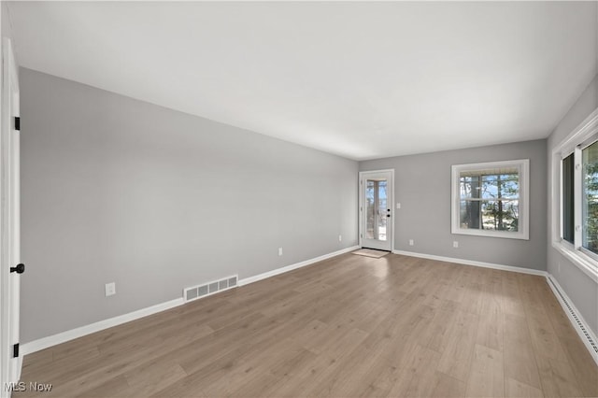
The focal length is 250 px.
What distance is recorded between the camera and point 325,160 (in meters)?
5.50

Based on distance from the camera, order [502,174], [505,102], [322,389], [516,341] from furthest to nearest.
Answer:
1. [502,174]
2. [505,102]
3. [516,341]
4. [322,389]

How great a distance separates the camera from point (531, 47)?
179 cm

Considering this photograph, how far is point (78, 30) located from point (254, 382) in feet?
8.89

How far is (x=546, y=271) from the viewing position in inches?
166

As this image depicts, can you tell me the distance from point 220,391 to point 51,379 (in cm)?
127

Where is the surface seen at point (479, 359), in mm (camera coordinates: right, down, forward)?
(1473, 1306, 2012)

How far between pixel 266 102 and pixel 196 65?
0.88 m

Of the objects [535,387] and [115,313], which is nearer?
[535,387]

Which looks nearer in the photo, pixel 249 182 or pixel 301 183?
pixel 249 182

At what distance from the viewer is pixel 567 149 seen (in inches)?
124

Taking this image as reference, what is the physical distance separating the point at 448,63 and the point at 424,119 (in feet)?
4.60

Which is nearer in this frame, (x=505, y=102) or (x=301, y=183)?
(x=505, y=102)

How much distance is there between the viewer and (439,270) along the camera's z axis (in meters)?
4.54

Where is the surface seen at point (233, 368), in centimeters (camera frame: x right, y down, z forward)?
(-51, 132, 192)

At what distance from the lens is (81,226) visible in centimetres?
236

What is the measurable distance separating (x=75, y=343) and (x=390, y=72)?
3703 millimetres

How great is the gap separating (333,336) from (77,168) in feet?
9.57

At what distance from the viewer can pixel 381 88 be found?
2.44 m

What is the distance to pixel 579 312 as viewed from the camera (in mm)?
2559

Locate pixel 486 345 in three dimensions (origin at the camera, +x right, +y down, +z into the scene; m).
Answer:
(1.67, 1.31, 2.21)

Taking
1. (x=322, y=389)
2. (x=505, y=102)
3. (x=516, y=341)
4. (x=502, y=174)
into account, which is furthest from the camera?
(x=502, y=174)

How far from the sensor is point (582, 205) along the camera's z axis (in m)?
2.87
